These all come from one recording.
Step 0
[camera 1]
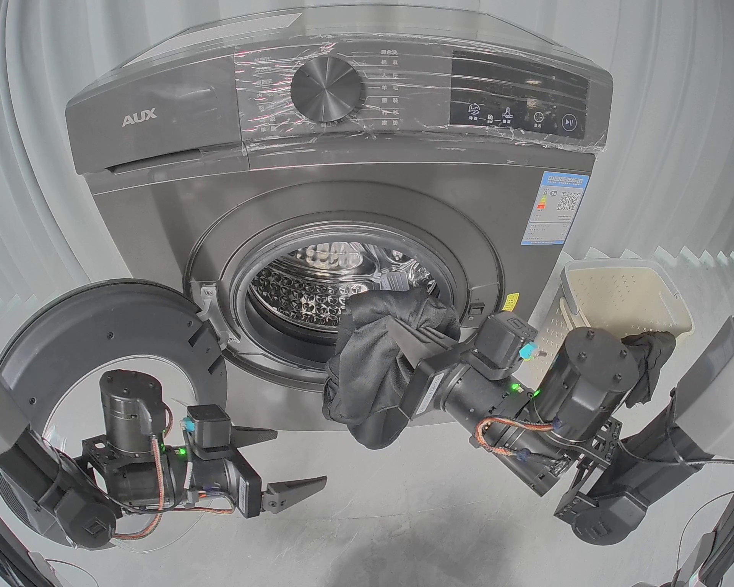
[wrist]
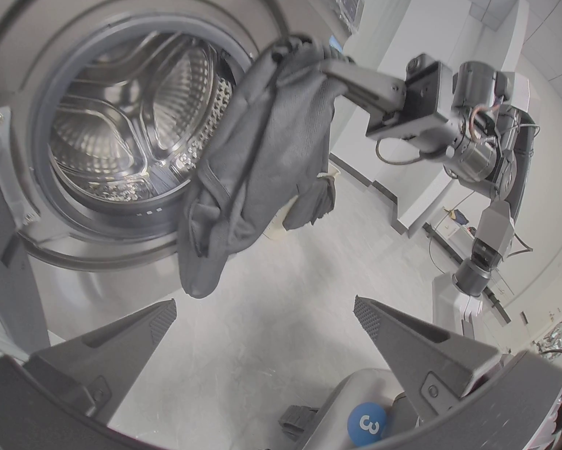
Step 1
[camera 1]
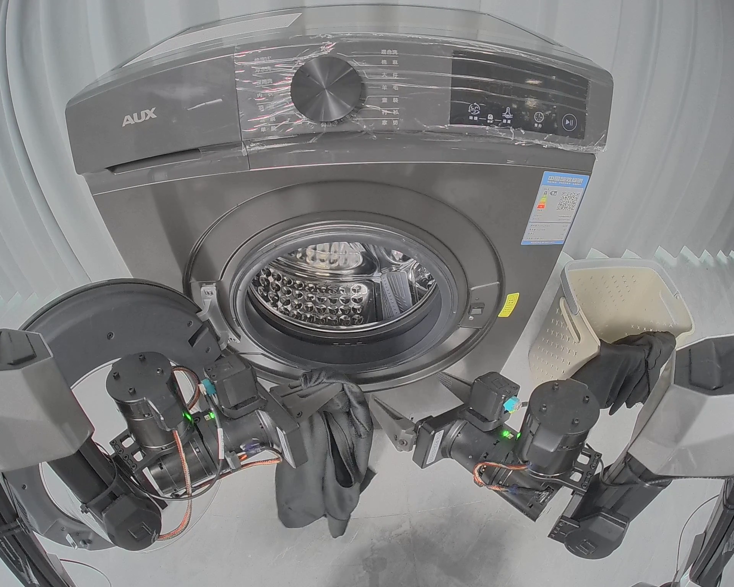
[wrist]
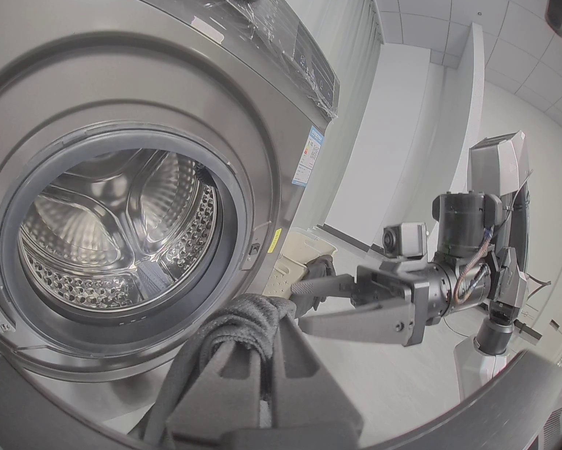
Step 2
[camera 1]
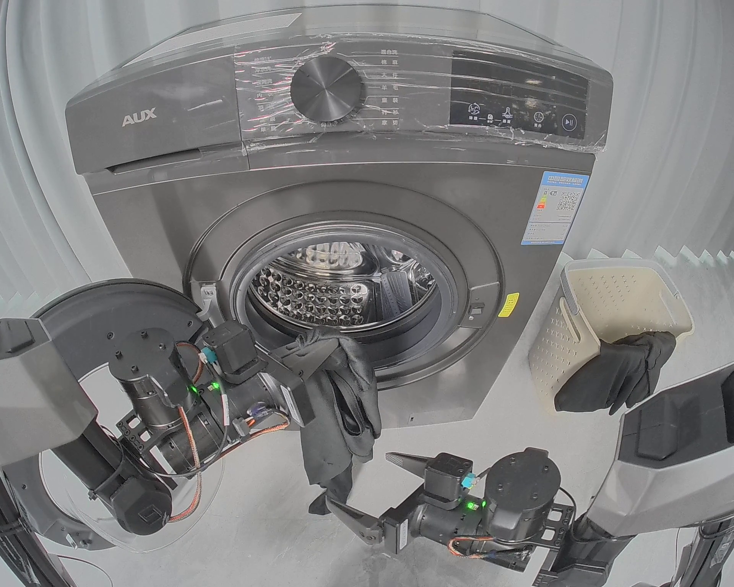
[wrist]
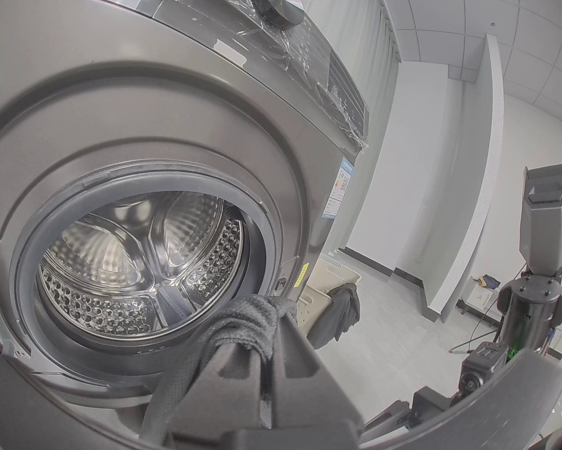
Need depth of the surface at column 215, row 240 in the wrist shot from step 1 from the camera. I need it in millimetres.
About 343 millimetres from the camera.
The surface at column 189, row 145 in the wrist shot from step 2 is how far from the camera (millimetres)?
Roughly 138 millimetres.
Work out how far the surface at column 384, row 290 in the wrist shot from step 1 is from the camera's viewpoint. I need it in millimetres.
The surface at column 384, row 290 in the wrist shot from step 1 sits about 153 millimetres away.
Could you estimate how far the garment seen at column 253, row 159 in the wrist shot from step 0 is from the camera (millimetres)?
Looks like 144 millimetres.
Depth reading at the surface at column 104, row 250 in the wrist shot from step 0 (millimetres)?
Somewhere near 221 millimetres.
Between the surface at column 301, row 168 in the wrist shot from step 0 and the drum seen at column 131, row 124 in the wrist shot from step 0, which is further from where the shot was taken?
The drum seen at column 131, row 124 in the wrist shot from step 0 is more distant.
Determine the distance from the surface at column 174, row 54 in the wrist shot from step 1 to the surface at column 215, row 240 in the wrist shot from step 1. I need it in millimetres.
They're about 296 millimetres apart.
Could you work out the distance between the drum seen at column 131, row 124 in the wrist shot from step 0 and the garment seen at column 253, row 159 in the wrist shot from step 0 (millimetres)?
Roughly 446 millimetres.
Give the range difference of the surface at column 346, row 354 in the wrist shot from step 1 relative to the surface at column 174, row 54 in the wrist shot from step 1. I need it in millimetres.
The gap is 667 millimetres.
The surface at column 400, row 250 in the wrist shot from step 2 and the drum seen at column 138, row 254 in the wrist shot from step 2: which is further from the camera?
The surface at column 400, row 250 in the wrist shot from step 2 lies farther out.
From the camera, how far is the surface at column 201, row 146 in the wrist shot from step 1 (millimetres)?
The surface at column 201, row 146 in the wrist shot from step 1 sits about 176 millimetres away.
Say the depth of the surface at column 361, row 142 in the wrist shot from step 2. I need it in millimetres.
Roughly 328 millimetres from the viewpoint.
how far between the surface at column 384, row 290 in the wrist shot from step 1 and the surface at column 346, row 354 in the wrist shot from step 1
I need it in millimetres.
853 millimetres or so.
